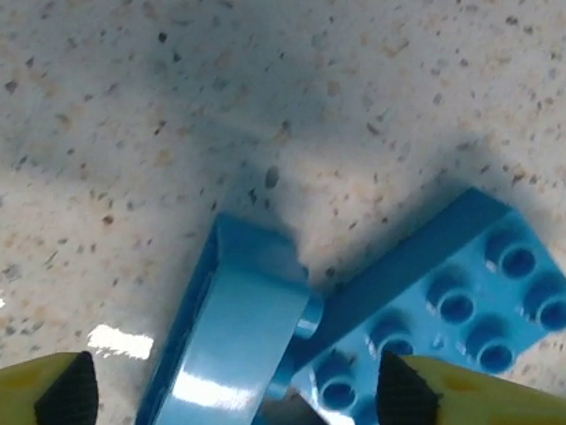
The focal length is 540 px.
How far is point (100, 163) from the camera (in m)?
0.127
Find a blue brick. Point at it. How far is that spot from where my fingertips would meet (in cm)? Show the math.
Where the fingertips would meet: at (237, 380), depth ~ 9.3 cm
Blue brick: at (472, 288), depth ~ 11.8 cm
Ahead = object depth - fingertip depth = 11.8 - 9.3 = 2.5 cm
Right of the fingertips ~ 5.3 cm
Down from the fingertips ~ -1.1 cm
Distance = sqrt(ahead**2 + right**2 + down**2) = sqrt(2.5**2 + 5.3**2 + (-1.1)**2) = 6.0 cm
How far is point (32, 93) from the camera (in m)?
0.123
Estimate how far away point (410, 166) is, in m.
0.130
